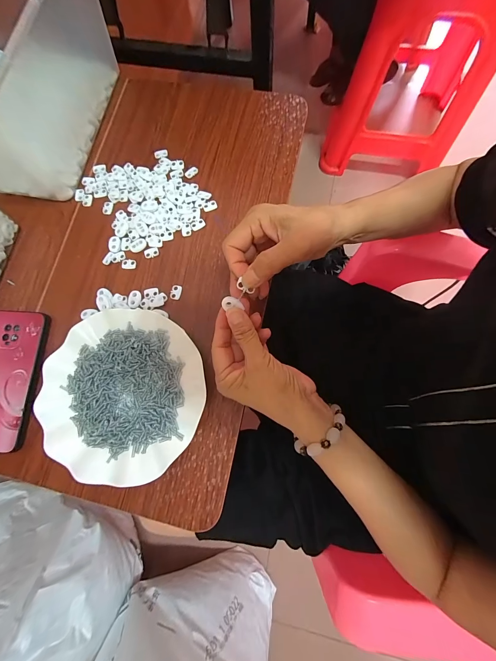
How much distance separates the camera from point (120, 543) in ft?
1.965

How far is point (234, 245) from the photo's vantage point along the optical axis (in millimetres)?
263

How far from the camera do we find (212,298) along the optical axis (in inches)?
13.80

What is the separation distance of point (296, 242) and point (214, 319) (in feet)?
0.494

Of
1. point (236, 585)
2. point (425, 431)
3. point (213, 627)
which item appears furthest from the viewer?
point (236, 585)

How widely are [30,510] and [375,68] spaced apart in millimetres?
1261

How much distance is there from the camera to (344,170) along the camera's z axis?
3.095 feet

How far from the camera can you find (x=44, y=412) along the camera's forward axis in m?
0.306

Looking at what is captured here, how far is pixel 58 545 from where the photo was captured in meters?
0.508

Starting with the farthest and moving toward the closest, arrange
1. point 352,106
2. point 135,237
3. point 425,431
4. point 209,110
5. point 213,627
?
1. point 352,106
2. point 213,627
3. point 209,110
4. point 135,237
5. point 425,431

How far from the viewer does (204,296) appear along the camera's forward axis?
1.147ft

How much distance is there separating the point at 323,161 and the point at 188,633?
4.266 feet

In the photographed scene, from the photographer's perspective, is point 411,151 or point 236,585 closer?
point 236,585

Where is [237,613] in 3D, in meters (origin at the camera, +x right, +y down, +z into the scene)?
(-0.022, 0.598, 0.579)

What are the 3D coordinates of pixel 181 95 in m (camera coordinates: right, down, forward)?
(-0.102, -0.357, 0.416)

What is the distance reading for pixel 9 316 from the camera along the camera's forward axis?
34.3 centimetres

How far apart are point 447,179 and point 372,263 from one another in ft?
0.420

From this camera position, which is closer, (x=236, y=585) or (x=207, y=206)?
(x=207, y=206)

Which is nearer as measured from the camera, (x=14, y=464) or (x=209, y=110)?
(x=14, y=464)

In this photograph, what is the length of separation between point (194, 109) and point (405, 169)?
83.6 centimetres

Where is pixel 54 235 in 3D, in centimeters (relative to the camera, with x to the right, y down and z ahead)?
(-27.1, -13.3, 38.3)

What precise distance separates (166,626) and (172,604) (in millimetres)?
30

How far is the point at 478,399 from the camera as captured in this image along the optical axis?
0.303 meters
